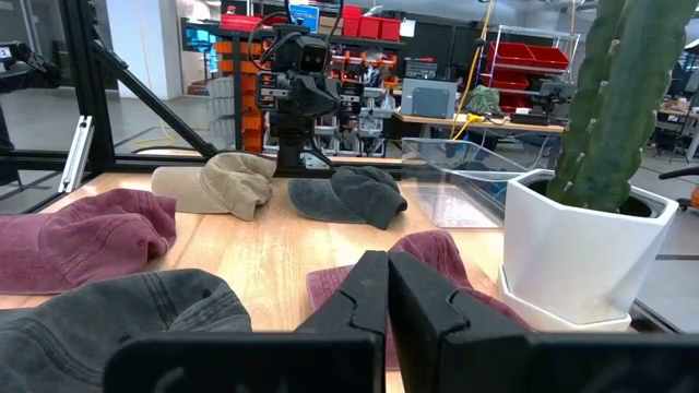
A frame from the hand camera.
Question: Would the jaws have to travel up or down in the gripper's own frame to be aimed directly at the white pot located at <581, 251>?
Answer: down

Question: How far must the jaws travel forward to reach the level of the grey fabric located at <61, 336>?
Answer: ~9.9 centimeters

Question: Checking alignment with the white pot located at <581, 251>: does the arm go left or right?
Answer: right

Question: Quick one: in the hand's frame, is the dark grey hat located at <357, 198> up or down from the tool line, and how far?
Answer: down by 13.5 centimeters

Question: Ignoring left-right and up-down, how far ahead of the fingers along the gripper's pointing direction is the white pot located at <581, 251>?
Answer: ~17.0 centimeters

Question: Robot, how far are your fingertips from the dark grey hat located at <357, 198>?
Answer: ~44.4 centimeters

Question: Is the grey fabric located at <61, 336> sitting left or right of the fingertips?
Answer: left

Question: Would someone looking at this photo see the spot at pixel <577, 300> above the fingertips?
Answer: no

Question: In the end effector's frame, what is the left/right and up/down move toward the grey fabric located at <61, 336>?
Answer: left by 21.2 centimeters, then down by 11.8 centimeters

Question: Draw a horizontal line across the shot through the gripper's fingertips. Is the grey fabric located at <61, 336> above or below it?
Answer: below

